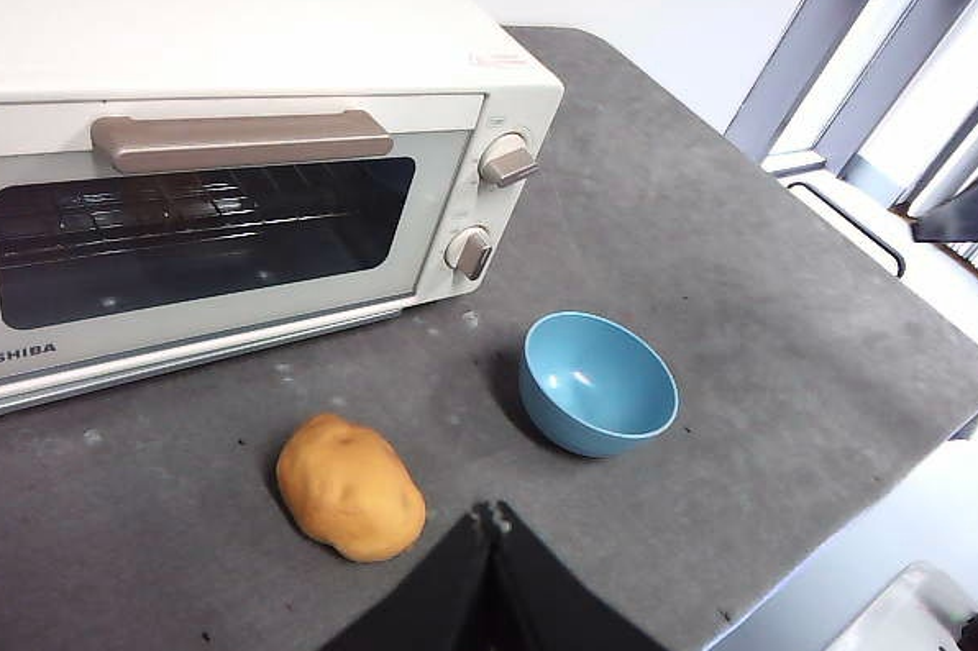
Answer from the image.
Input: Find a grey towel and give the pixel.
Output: I don't see any grey towel in this image.
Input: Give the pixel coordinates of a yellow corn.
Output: I can't answer that: there isn't a yellow corn in the photo.
